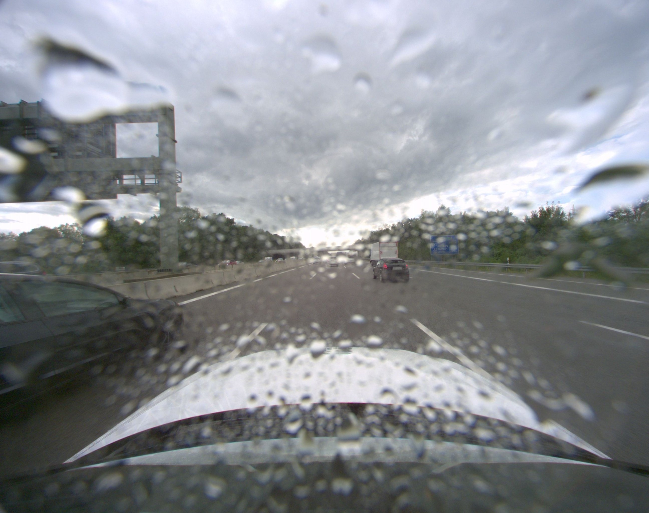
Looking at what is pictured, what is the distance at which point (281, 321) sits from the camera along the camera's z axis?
5925 millimetres

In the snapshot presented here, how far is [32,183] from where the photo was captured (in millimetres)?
13937

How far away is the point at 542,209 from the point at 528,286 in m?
29.3

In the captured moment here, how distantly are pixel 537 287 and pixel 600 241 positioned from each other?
23410mm

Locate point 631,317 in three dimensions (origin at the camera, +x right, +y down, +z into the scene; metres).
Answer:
(7.30, 1.48, 5.86)

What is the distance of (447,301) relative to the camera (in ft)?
26.9

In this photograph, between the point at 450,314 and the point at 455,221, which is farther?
the point at 455,221

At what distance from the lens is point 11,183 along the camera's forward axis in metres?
14.0

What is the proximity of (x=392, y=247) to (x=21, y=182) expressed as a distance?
31730 millimetres

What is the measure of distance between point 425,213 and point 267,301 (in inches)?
2695

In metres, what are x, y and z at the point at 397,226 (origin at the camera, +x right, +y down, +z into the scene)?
(8.95, -3.61, 31.55)

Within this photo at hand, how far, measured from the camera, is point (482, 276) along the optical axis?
17735 millimetres

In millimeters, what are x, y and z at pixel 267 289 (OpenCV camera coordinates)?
(-3099, 1708, 12263)

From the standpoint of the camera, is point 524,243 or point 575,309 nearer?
point 575,309

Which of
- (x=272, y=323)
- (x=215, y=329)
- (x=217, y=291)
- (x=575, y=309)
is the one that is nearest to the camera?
(x=215, y=329)

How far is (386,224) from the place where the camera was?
104 ft

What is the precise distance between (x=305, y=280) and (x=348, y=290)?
6.28 m

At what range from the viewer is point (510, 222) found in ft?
154

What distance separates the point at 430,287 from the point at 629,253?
2368 centimetres

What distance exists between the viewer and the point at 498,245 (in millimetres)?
42665

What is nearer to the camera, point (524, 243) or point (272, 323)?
point (272, 323)

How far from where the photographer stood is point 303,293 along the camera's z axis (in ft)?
35.2

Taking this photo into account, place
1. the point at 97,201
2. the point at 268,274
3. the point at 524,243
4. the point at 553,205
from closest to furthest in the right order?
1. the point at 97,201
2. the point at 268,274
3. the point at 553,205
4. the point at 524,243
